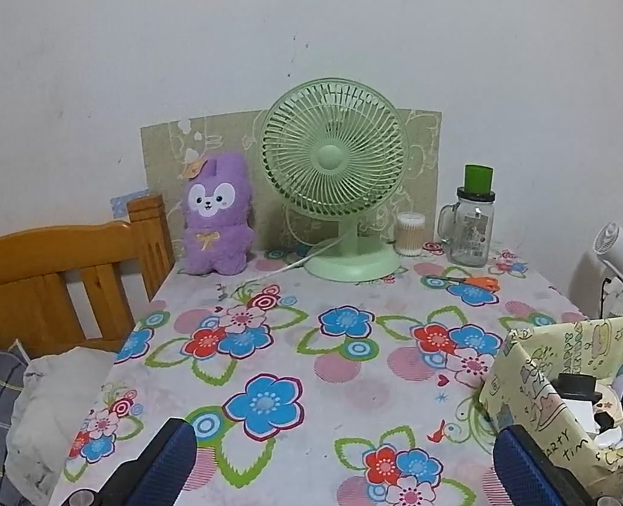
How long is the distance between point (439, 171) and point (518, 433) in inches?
27.77

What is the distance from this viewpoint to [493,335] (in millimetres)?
441

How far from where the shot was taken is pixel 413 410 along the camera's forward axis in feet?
1.090

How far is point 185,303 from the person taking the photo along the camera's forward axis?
568 millimetres

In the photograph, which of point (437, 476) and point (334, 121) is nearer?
point (437, 476)

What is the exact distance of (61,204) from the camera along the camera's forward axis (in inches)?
27.30

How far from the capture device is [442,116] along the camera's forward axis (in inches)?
26.85

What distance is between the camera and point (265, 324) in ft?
1.634

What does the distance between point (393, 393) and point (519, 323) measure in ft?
0.796

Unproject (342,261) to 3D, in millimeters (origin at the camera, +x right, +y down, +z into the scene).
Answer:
(53, 14, 631)

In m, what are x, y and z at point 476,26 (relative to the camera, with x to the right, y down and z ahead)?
(0.317, -0.485, 0.607)

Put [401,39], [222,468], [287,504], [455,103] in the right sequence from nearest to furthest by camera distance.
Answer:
[287,504], [222,468], [401,39], [455,103]

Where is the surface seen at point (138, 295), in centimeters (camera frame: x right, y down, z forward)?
(-39.4, 8.3, 77.2)

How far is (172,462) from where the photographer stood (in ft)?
0.283

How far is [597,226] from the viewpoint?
77.0 centimetres

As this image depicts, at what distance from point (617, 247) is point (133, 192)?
104.6 centimetres

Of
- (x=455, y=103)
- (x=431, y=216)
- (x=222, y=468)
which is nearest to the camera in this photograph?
(x=222, y=468)

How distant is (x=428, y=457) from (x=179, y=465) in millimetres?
260

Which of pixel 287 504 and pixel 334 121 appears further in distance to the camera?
pixel 334 121

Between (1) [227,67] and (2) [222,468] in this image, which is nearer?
(2) [222,468]

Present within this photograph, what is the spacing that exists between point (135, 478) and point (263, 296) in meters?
0.504

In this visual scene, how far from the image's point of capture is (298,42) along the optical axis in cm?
62.2

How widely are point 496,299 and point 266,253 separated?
444 mm
